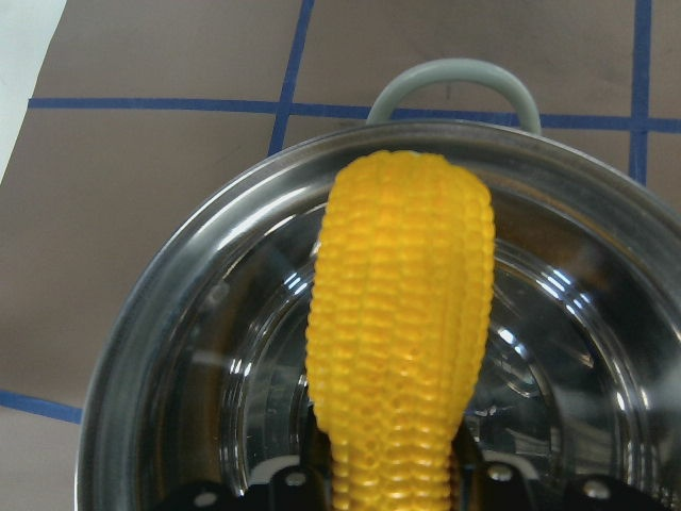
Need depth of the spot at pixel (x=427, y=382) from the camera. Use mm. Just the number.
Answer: 133
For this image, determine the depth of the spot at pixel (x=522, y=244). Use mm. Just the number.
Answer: 206
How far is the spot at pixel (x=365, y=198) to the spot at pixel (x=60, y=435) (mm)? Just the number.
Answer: 308
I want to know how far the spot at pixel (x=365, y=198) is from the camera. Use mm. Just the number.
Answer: 144
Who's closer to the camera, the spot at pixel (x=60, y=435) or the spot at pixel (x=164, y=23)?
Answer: spot at pixel (x=60, y=435)
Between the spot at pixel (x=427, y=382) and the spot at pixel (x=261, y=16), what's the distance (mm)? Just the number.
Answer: 353
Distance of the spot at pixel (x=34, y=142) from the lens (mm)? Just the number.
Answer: 409
